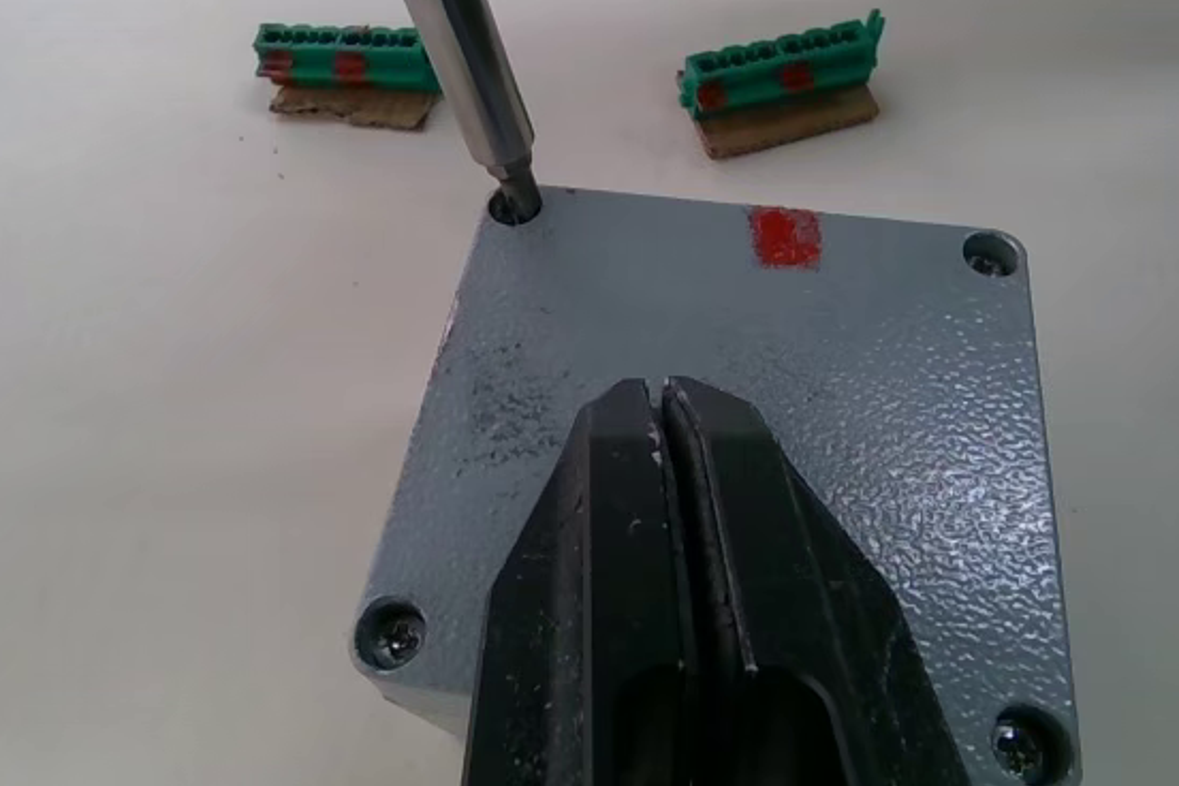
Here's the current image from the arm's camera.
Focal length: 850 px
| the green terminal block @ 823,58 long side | 0.043 m |
